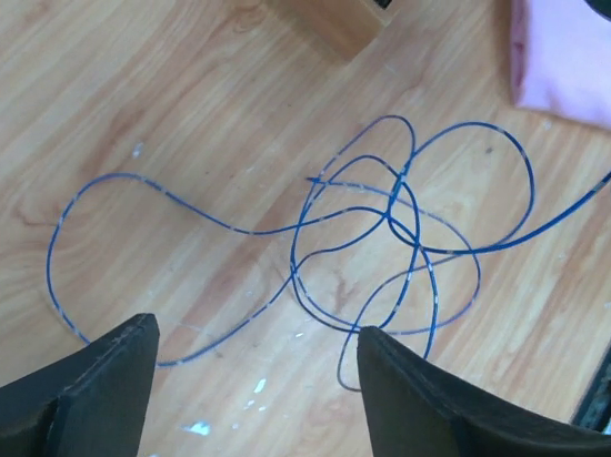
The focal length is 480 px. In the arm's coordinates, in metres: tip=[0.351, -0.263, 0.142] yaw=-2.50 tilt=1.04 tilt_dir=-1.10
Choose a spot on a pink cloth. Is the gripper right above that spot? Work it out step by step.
Pink cloth: pixel (604, 74)
Where the gripper would land: (195, 333)
Offset right in the image ≈ 0.290 m
Offset up in the image ≈ 0.193 m
Image right, in the arm's axes = (cos(yaw), sin(yaw)) = (cos(-2.50), sin(-2.50)) = (-0.801, -0.598)
Image up, in the arm's axes = (-sin(yaw), cos(yaw)) = (0.598, -0.801)
Move = offset right · image right + offset up · image up = 0.290 · (-0.801, -0.598) + 0.193 · (0.598, -0.801) = (-0.117, -0.328) m
Goal = tip + move = (0.351, -0.263) + (-0.117, -0.328) = (0.234, -0.591) m
Length of the move = √((-0.117)² + (-0.328)²) = 0.348 m
Lined up (within 0.02 m)? 0.348 ≥ 0.02, so no
